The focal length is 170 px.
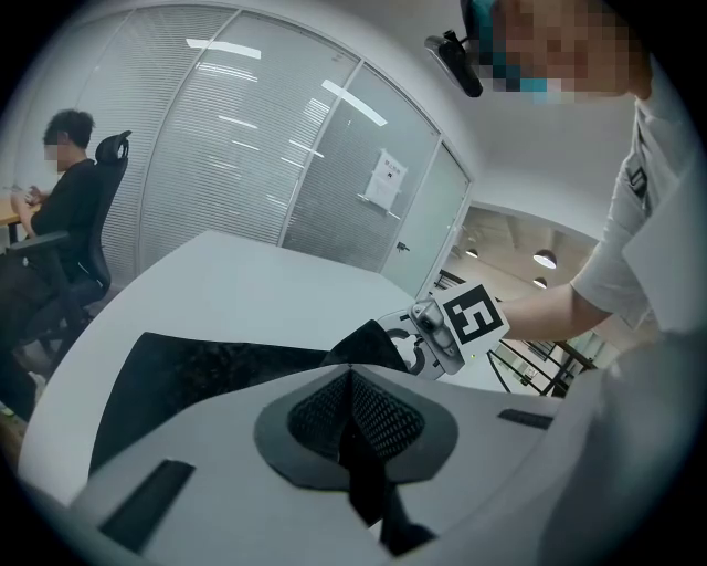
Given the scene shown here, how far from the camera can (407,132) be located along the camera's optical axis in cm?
121.2

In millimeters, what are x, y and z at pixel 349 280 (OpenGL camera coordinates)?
(-8, 11, -717)

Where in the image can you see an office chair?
[104,210]

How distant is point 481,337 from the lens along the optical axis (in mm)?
151

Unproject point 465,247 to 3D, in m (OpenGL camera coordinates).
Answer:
(3.497, 1.097, -4.476)

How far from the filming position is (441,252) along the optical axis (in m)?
2.117

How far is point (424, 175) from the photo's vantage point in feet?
4.902

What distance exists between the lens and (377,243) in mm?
1617

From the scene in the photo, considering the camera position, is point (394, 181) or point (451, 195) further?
point (451, 195)

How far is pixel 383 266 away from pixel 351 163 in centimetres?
105.9

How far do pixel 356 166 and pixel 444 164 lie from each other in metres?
1.231

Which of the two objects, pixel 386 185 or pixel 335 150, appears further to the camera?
pixel 386 185

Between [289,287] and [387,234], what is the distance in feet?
4.556

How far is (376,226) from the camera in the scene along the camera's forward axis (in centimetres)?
152.1

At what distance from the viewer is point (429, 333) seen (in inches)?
7.71

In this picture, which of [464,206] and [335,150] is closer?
[335,150]

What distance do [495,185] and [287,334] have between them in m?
3.010

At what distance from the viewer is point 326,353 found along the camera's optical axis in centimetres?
26.7
